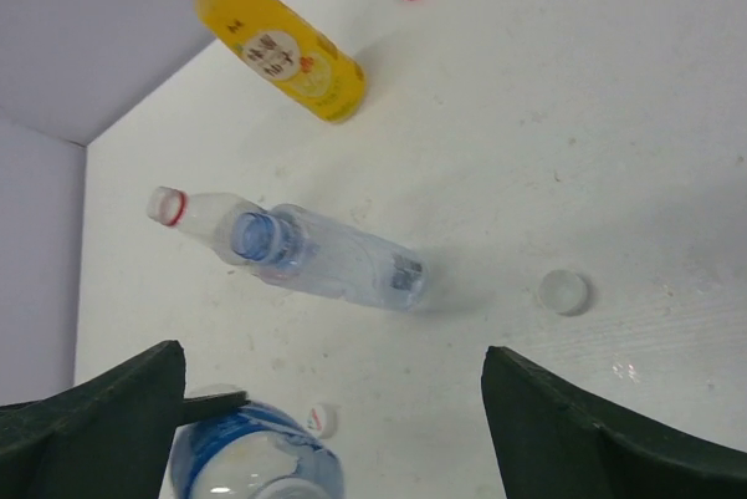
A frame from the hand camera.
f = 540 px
end effector to the tall yellow-orange juice bottle at 290,54 axial - 374 mm
sideways alignment to the tall yellow-orange juice bottle at 290,54 - 42 mm to the left
the white cap at 564,288 fingertip range - 274 mm
